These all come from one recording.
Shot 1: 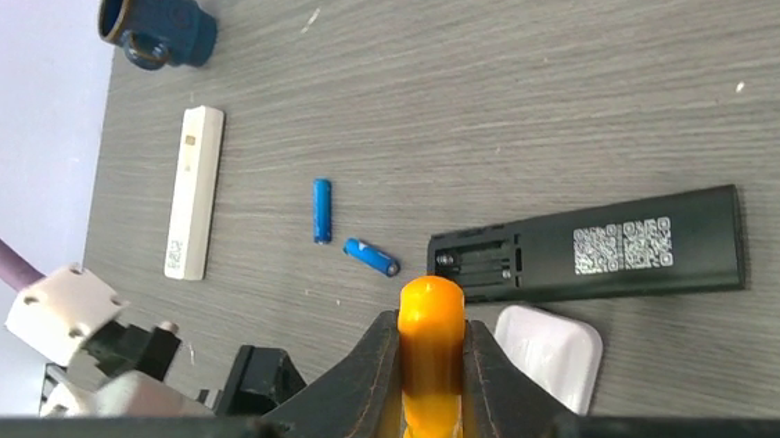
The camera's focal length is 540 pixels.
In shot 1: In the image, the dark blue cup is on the left.
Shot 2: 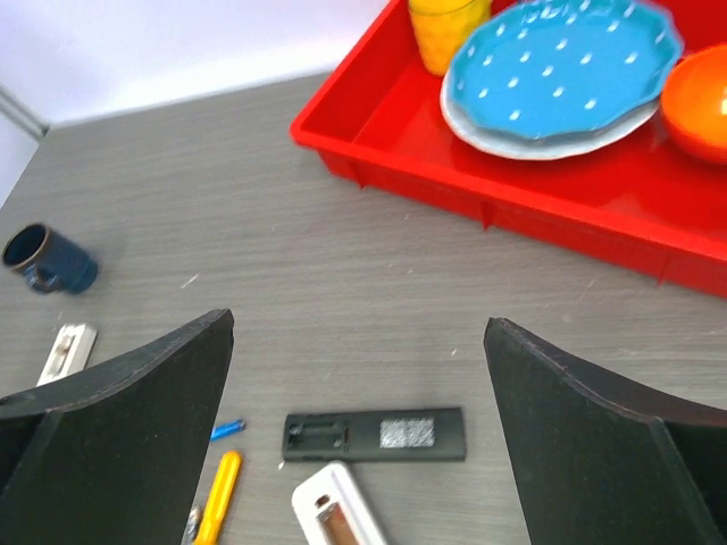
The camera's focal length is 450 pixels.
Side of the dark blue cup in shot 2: left.
